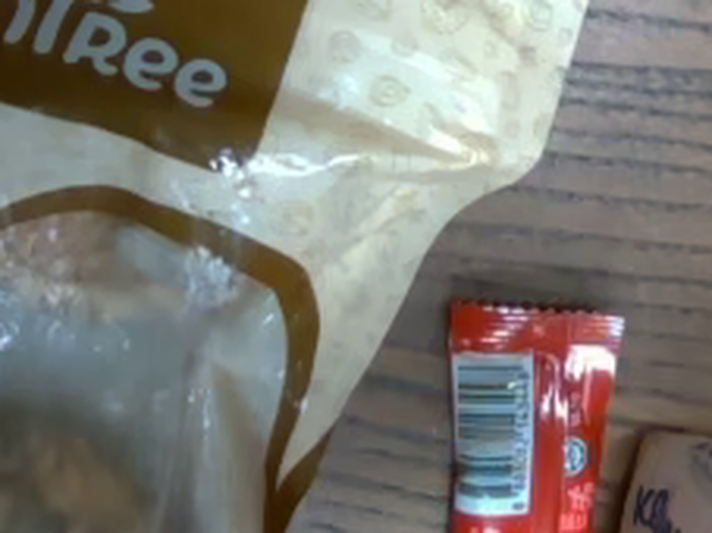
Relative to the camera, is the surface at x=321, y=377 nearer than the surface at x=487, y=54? no
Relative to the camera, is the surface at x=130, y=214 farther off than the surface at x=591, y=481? no
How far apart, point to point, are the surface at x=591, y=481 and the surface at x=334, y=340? about 0.058m
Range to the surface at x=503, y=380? about 0.193m
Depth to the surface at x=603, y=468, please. about 0.209m
